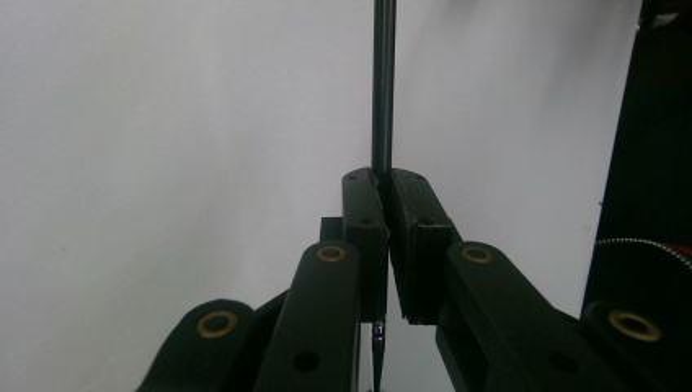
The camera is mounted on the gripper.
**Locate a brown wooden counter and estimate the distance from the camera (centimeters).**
not in frame

